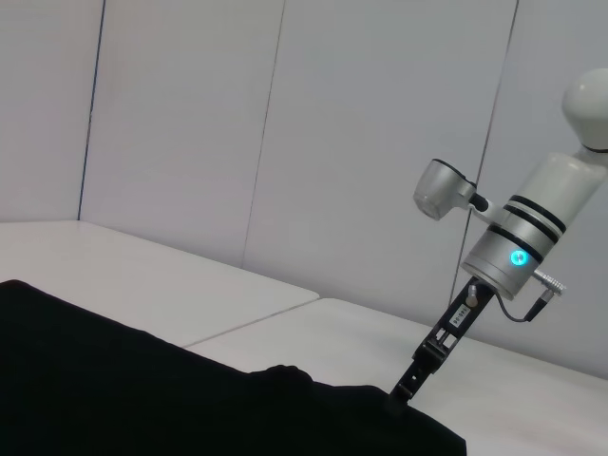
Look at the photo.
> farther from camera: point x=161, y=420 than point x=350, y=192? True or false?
False
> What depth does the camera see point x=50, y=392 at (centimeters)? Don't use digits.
Forty-seven centimetres
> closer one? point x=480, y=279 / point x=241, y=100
Point x=480, y=279
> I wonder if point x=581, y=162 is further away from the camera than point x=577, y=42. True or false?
False
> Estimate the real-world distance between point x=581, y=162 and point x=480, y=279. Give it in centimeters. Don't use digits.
Thirteen centimetres
